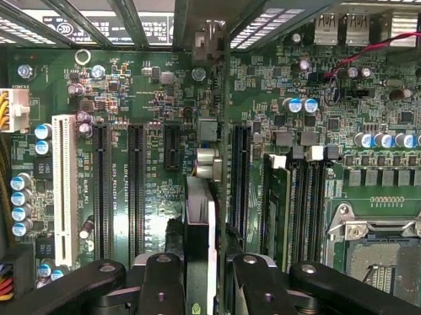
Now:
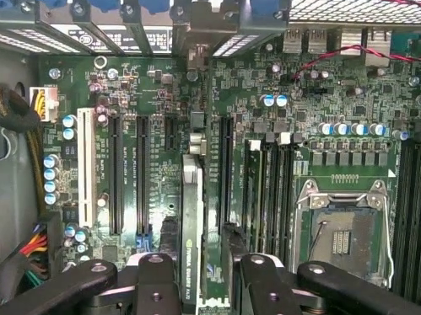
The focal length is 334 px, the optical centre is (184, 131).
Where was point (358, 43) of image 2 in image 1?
[414, 31]
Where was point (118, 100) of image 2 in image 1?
[105, 105]
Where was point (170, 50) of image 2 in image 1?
[170, 42]
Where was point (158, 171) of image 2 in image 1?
[155, 194]
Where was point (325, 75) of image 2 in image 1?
[366, 73]
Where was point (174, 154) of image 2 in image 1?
[175, 173]
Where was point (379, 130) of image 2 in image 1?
out of view
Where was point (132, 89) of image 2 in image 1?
[123, 91]
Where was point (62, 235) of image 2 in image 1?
[36, 274]
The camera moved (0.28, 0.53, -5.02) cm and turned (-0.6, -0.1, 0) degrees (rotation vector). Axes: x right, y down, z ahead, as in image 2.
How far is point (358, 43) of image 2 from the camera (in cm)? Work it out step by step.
Match in image 1: (414, 31)
Lens distortion: small
Without the rotation = (414, 31) rotated by (0.6, 0.1, 0) degrees = (416, 27)
Shift in x = 416 - 358 = 58 px
Pixels from centre = 416 - 184 = 232 px
Depth = (focal length × move right - pixels from centre × move ahead) / shift = (334 × 0.28 - 232 × (-5.02)) / 58 = (93.52 - (-1164.64)) / 58 = 1258.16 / 58 = 21.7 cm
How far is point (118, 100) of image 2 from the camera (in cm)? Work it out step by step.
Match in image 1: (105, 105)
Lens distortion: small
Without the rotation = (105, 105) rotated by (0.6, 0.1, 0) degrees = (106, 101)
Shift in x = 106 - 118 = -12 px
Pixels from centre = 106 - 184 = -78 px
Depth = (focal length × move right - pixels from centre × move ahead) / shift = (334 × 0.28 - (-78) × (-5.02)) / (-12) = (93.52 - 391.56) / (-12) = -298.04 / (-12) = 24.8 cm
